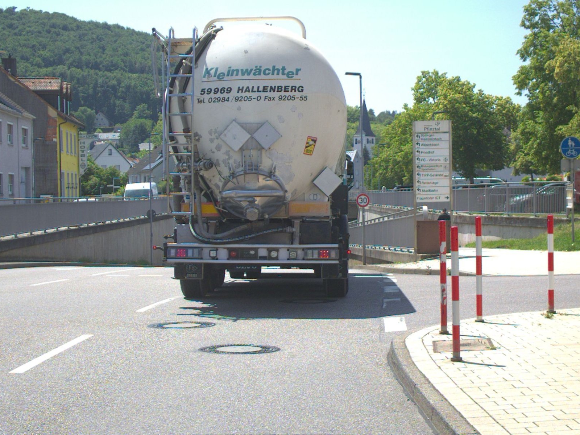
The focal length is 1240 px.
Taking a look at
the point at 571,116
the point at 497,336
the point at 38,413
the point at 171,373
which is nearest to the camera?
the point at 38,413

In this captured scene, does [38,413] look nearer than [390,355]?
Yes

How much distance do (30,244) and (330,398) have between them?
33.3m

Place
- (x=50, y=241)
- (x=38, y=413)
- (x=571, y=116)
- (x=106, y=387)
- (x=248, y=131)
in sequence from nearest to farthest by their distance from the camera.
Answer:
(x=38, y=413)
(x=106, y=387)
(x=248, y=131)
(x=50, y=241)
(x=571, y=116)

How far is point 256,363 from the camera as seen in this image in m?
11.3

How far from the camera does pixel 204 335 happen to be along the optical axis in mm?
13580

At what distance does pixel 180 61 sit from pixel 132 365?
21.7 ft

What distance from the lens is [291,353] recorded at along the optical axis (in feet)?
39.6

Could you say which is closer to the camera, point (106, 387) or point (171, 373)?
point (106, 387)

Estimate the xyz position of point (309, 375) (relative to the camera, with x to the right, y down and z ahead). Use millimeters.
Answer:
(162, 1339, 10625)

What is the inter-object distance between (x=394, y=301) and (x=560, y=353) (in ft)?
24.0

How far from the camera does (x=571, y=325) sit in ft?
41.1

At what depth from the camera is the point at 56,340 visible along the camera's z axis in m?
13.0

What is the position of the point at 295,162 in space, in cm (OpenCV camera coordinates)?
(7, -70, 1602)

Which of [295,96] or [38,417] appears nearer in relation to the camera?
[38,417]

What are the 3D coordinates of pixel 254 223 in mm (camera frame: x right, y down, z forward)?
(-541, 92, 18720)

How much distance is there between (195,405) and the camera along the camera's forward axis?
901 cm

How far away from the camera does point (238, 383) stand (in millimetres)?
10138

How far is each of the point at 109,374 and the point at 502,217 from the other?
40.1 meters

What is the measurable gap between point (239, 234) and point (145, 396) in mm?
6812

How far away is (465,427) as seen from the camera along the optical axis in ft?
25.0

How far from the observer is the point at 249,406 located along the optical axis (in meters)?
9.12

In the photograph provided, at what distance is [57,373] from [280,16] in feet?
24.8
